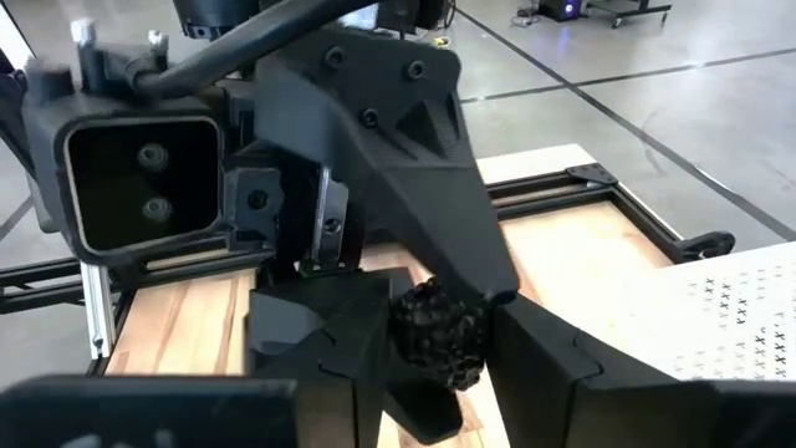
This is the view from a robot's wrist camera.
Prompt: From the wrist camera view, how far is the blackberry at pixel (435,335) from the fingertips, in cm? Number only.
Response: 2.4

